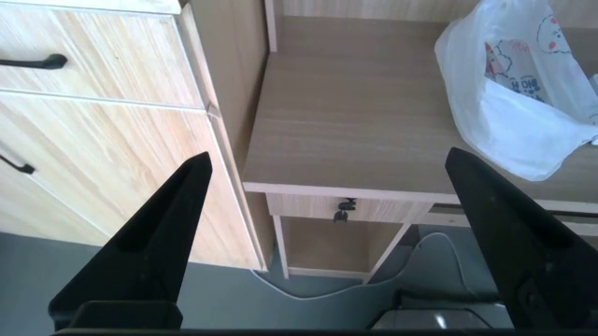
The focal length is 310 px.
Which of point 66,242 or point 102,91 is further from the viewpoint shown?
point 66,242

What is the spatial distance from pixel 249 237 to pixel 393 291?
566mm

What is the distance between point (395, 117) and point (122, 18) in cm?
42.1

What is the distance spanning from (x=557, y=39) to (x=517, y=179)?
0.237m

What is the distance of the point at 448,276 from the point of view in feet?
3.471

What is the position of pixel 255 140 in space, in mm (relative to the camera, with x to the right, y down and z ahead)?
(-64, -57, 513)

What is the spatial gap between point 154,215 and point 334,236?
3.105 ft

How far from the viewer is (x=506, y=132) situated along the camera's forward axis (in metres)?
0.415

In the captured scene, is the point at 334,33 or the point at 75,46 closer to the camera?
the point at 75,46

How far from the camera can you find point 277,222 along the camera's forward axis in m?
0.657

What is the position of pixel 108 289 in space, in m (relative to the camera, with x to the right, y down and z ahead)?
(-0.044, 0.027, 0.074)

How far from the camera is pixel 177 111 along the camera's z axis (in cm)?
41.3

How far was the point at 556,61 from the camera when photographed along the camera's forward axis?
0.490 meters

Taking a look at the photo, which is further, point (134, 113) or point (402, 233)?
point (402, 233)

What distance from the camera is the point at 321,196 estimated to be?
49.2 centimetres

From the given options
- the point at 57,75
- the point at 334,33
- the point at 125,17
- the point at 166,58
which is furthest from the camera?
the point at 334,33

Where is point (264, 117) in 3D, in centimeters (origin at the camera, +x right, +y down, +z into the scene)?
(-5.2, -10.1, 54.1)

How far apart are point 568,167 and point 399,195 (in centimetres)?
27.9

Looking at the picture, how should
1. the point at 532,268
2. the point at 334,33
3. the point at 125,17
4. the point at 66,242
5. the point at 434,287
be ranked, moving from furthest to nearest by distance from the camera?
the point at 66,242
the point at 434,287
the point at 334,33
the point at 125,17
the point at 532,268

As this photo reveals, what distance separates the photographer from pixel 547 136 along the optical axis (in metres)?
0.415

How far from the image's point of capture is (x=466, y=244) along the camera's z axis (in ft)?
3.666

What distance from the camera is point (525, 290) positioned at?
0.279ft

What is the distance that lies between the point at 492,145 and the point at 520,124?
4.1 centimetres
